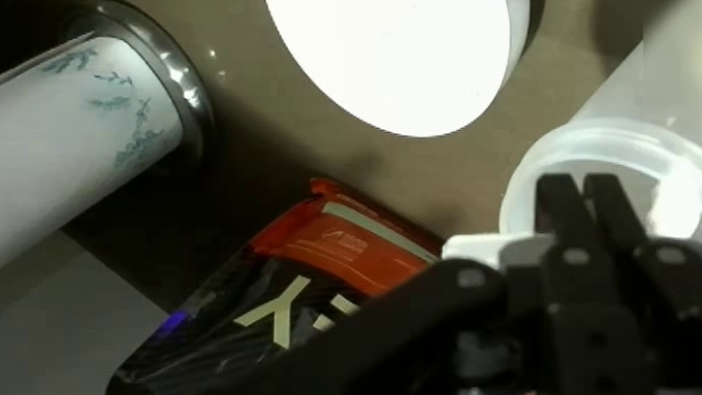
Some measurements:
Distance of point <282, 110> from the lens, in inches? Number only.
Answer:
24.8
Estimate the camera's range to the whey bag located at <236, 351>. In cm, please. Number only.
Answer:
52.2
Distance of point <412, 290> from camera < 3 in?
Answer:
no
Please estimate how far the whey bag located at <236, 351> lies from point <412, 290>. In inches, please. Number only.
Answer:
16.6
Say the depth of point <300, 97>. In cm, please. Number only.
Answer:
60.4
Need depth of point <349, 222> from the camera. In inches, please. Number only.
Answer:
23.5
